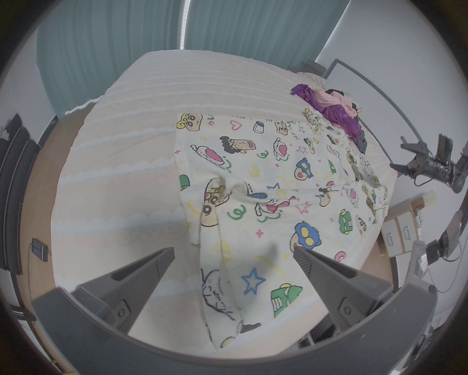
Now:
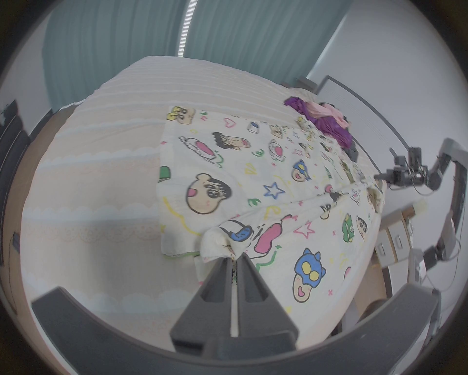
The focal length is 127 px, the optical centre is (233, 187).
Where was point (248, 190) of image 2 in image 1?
[253, 192]
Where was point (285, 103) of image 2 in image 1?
[292, 92]
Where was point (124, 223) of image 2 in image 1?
[153, 226]
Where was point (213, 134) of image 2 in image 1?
[220, 139]
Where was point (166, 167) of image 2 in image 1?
[185, 176]
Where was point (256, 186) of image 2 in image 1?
[261, 188]
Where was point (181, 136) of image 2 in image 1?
[192, 144]
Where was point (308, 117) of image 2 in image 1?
[316, 106]
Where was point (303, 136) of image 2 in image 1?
[309, 129]
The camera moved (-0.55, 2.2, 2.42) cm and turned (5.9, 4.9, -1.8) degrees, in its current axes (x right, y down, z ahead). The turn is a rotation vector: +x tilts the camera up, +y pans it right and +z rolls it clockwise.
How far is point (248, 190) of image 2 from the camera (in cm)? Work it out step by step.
Same point in image 1: (253, 192)
Lens distortion: small
Without the rotation = (253, 192) rotated by (-5.9, -4.9, 1.8) degrees = (242, 206)
Disparity in y = 206 - 190 = 16 px
Pixels from centre = 206 - 187 = 19 px
Depth = (focal length × move down - pixels from centre × move ahead) / disparity = (127 × 2.2 - 19 × 2.42) / 16 = (279.4 - 45.98) / 16 = 233.42 / 16 = 14.6 cm
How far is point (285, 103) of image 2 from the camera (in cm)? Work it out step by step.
Same point in image 1: (292, 92)
Lens distortion: too large to triangulate
Depth by eye ≈ 51.0 cm
